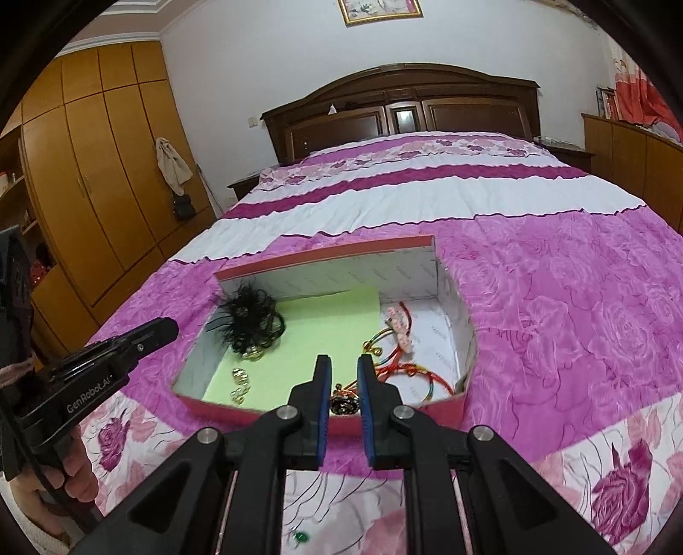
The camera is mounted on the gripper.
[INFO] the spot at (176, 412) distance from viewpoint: 240 millimetres
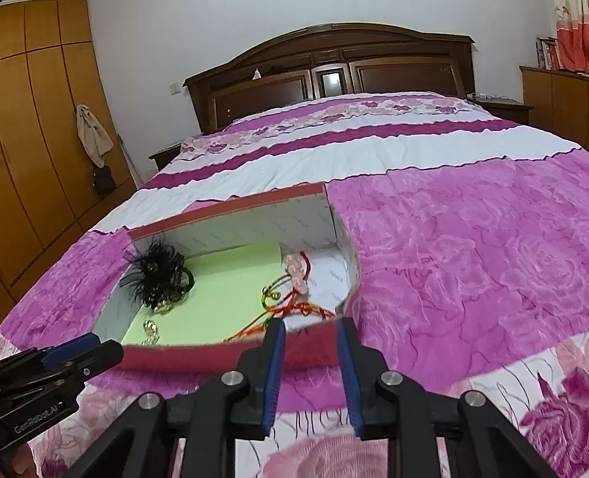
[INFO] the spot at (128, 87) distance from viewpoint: 1800 millimetres
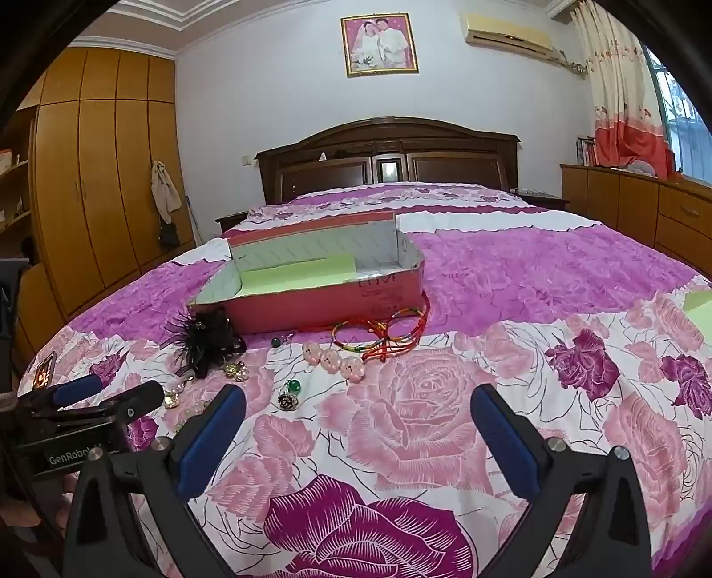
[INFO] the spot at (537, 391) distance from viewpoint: 167 millimetres
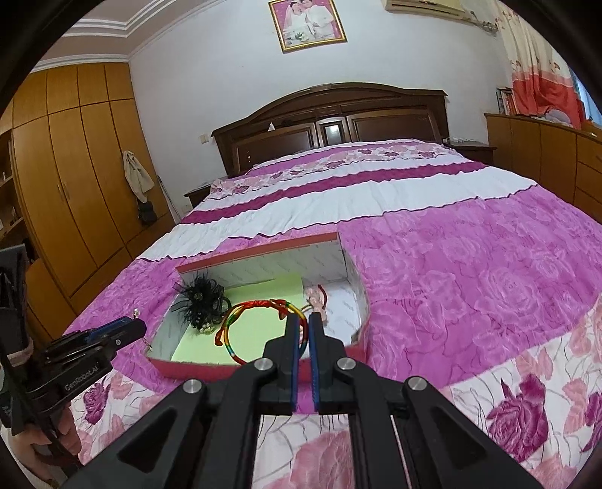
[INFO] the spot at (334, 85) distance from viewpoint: 1420 millimetres
